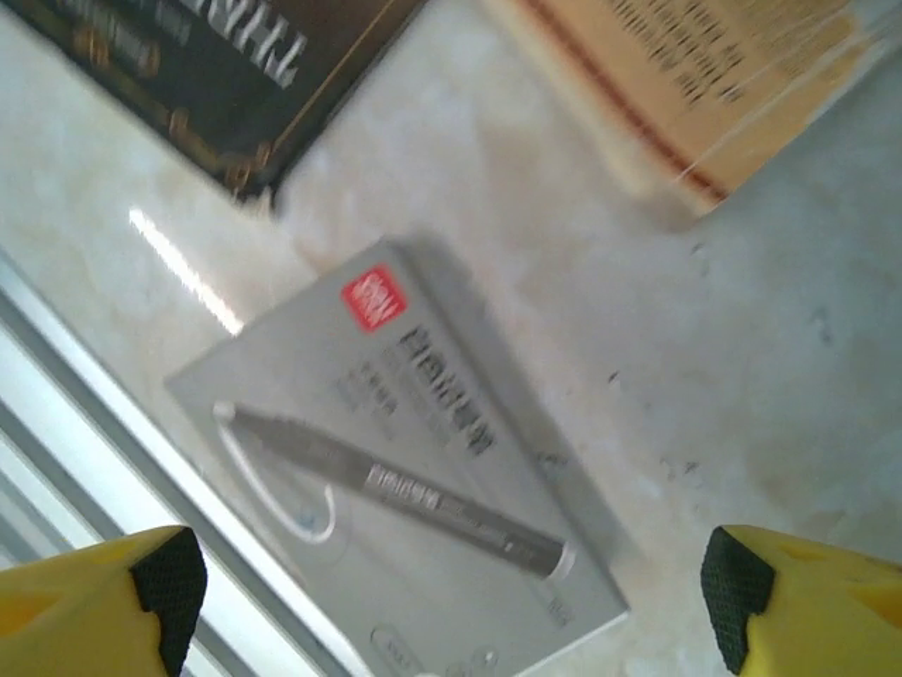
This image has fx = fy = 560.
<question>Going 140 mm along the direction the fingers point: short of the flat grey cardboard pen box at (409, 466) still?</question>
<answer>no</answer>
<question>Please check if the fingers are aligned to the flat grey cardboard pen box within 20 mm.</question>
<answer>no</answer>
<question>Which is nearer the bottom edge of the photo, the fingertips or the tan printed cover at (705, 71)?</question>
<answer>the fingertips</answer>
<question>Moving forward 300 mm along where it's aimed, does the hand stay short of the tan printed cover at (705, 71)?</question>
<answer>no</answer>
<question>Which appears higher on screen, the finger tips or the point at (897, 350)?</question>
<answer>the point at (897, 350)</answer>
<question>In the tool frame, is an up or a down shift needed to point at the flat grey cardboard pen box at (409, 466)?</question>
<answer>down</answer>
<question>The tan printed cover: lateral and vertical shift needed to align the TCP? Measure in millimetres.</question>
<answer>79 mm to the right / 75 mm up</answer>
